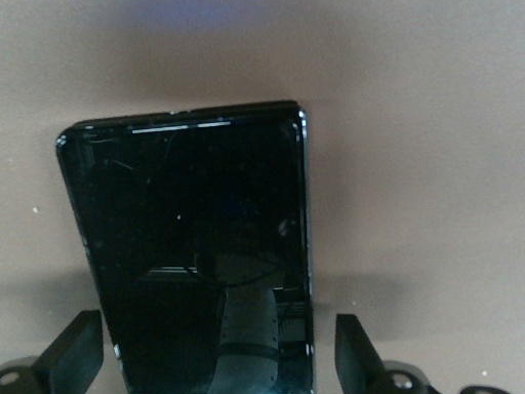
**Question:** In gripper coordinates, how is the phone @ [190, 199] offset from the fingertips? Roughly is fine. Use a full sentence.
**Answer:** To touch the phone, the robot must shift its gripper 1 centimeter to the left, 6 centimeters up and 4 centimeters back.

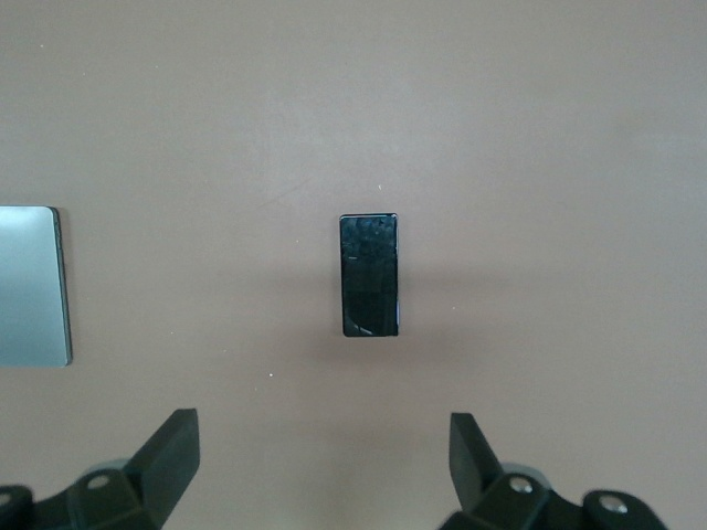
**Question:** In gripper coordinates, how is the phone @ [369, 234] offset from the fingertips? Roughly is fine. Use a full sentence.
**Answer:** To touch the phone @ [369, 234], the robot must shift its gripper 3 centimeters to the right, 6 centimeters up and 38 centimeters forward.

